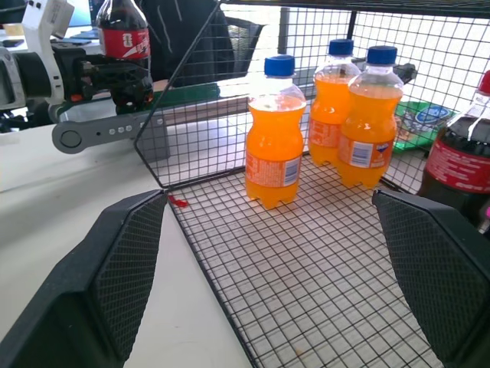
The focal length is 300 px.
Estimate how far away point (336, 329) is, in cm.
22.9
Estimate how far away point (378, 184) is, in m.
0.392
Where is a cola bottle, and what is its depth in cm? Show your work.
Pixel: (121, 22)
Edge pixels: (108, 57), (149, 49)
Span in the image = √((149 - 108)² + (57 - 49)²) = 42 px
Actual span ≈ 5.4 cm
Depth = focal length · actual span / span in the image = 300 · 5.4 / 42 = 38.6 cm
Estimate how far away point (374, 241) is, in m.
0.308
